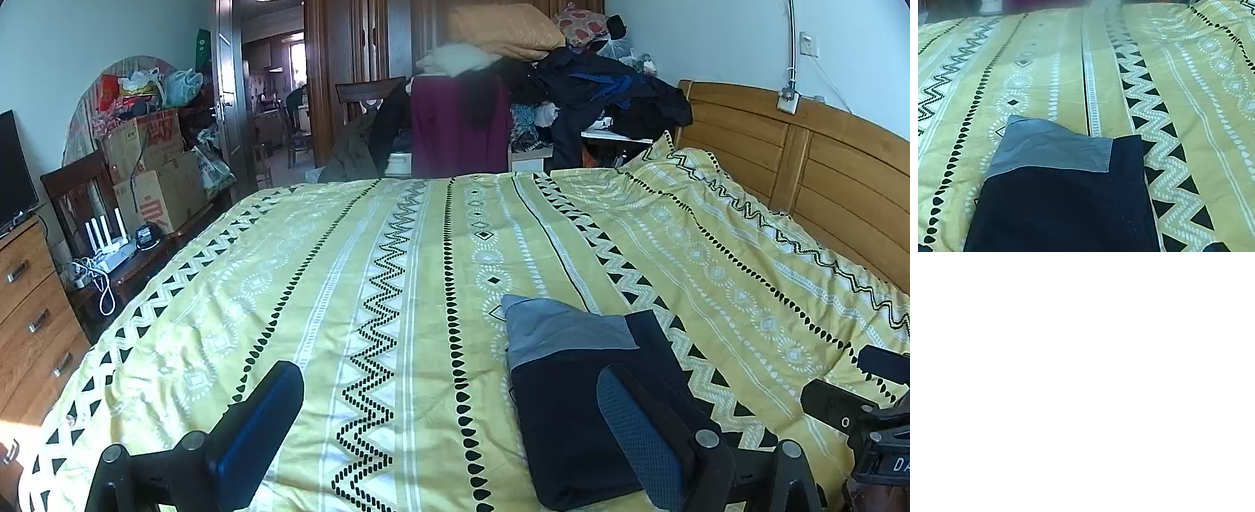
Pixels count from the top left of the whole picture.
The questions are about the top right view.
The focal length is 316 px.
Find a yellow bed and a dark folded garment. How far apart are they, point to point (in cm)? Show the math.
Yellow bed: at (1247, 123), depth ~ 56.7 cm
Dark folded garment: at (1068, 220), depth ~ 40.0 cm
Gap in the image plane ~ 40.5 cm
Depth gap = 56.7 - 40.0 = 16.7 cm
Total distance = sqrt(gap in the image plane**2 + depth gap**2) = sqrt(40.5**2 + 16.7**2) = 43.8 cm
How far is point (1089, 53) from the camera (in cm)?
85.2
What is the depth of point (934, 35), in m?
1.093
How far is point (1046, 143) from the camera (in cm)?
51.4
